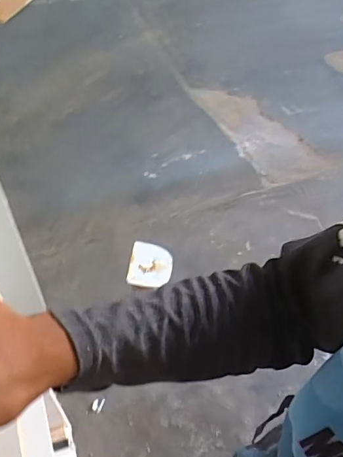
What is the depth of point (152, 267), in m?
1.325
